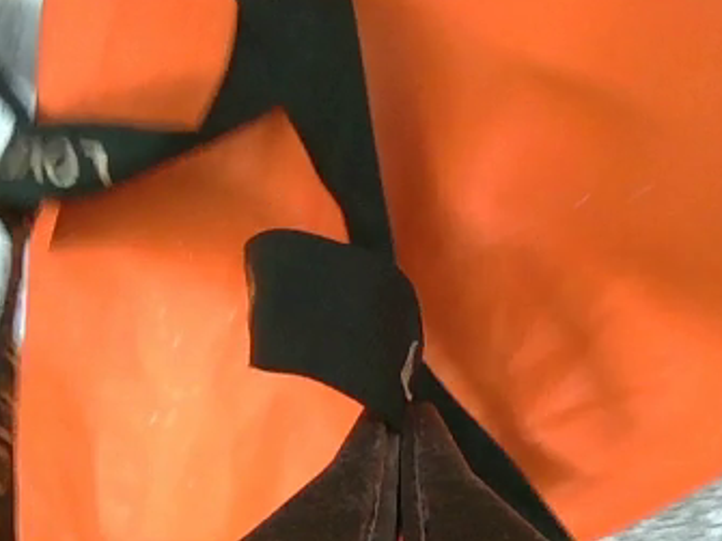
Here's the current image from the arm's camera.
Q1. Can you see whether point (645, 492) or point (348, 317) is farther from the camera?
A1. point (645, 492)

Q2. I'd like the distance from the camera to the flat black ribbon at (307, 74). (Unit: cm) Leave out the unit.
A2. 20.1

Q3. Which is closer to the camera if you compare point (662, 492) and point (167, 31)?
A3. point (662, 492)

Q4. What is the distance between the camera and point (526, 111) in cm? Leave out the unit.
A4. 18.0

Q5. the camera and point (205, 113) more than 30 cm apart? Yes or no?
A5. No.

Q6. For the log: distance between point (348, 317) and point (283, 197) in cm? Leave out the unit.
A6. 8.1

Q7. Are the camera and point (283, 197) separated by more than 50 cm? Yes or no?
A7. No.

